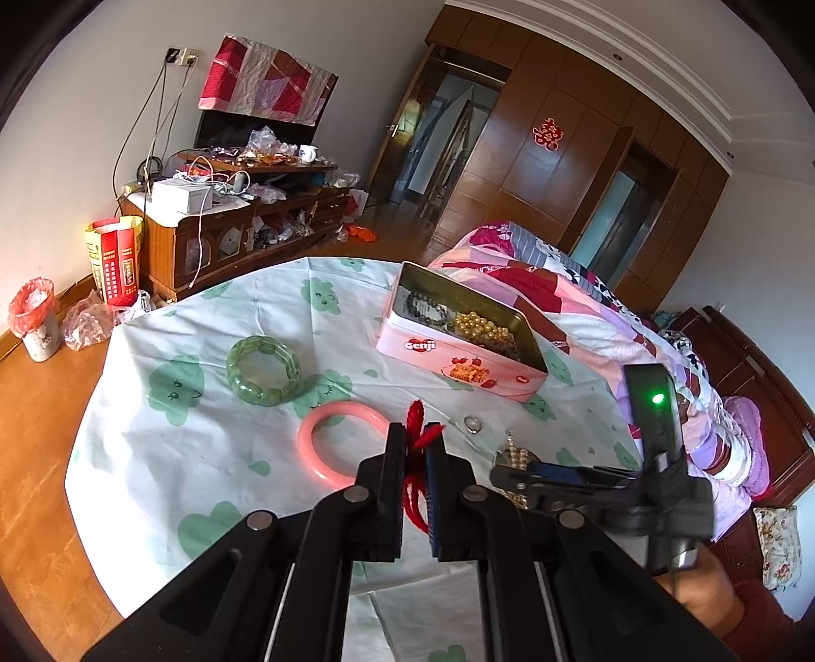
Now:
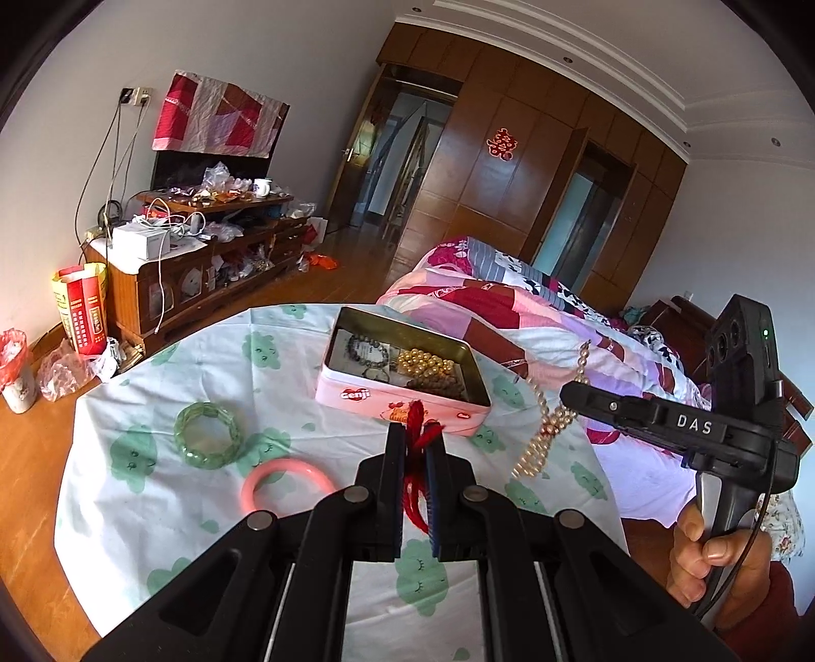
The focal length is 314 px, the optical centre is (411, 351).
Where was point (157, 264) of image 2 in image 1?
[197, 218]
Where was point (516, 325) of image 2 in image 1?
[558, 309]
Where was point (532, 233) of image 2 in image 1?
[571, 226]
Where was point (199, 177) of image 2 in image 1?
[245, 139]
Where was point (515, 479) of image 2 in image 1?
[565, 449]
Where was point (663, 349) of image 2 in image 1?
[691, 356]
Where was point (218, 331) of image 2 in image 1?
[275, 273]
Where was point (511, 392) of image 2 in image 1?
[559, 367]
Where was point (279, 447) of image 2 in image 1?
[340, 390]
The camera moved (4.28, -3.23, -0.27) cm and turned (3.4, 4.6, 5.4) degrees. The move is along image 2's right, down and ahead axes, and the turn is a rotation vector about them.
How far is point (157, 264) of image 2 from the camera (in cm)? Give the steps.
In image 1: (197, 218)
Lens distortion: too large to triangulate
Depth: about 81.0 cm
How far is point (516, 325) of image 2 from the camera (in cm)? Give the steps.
In image 1: (558, 309)
Lens distortion: too large to triangulate
Depth: about 93.0 cm
